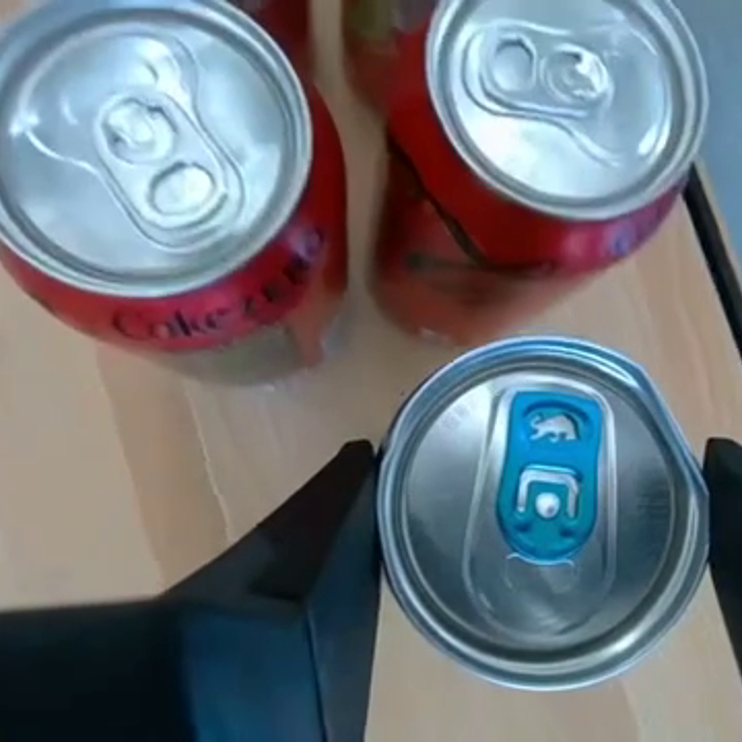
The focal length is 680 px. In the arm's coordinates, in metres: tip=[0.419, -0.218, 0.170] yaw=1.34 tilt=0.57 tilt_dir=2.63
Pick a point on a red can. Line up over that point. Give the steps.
Red can: pixel (549, 99)
Where the gripper would land: (534, 486)
Error right in the picture ≈ 0.003 m
Error up in the picture ≈ 0.070 m
Picture right, in the arm's axes = (cos(yaw), sin(yaw)) = (cos(1.34), sin(1.34)) = (0.229, 0.973)
Picture up, in the arm's axes = (-sin(yaw), cos(yaw)) = (-0.973, 0.229)
Move = error right × picture right + error up × picture up = 0.003 × (0.229, 0.973) + 0.070 × (-0.973, 0.229) = (-0.067, 0.019) m
Goal = tip + move = (0.419, -0.218) + (-0.067, 0.019) = (0.352, -0.199) m
Length of the move = √((-0.067)² + 0.019²) = 0.070 m
Lined up to begin with (within 0.02 m)? 0.070 ≥ 0.02, so no
